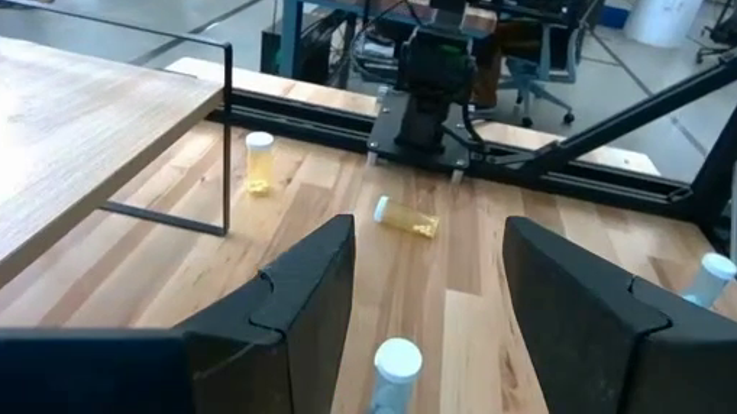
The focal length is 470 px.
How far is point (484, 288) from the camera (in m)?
0.416
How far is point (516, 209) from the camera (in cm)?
53.6
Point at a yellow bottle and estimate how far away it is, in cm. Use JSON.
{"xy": [261, 164], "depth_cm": 47.3}
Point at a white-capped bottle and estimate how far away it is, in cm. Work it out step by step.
Location: (396, 368)
Edge pixels: (373, 374), (417, 378)
Size in pixels = √((417 − 373)² + (378 − 374)²) = 44 px
Physical size ≈ 2.5 cm
Depth = focal length × physical size / size in pixels = 470 × 2.5 / 44 = 26.7 cm
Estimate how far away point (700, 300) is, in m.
0.426
